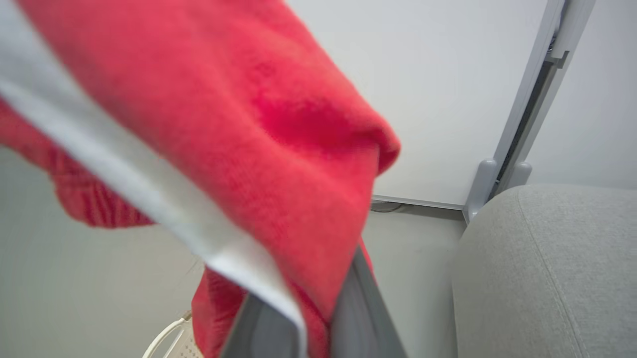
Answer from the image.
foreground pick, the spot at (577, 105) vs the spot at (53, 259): the spot at (577, 105)
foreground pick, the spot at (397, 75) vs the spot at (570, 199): the spot at (570, 199)
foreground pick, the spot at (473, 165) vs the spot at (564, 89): the spot at (564, 89)
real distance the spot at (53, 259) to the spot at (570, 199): 126cm
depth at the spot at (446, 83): 54cm
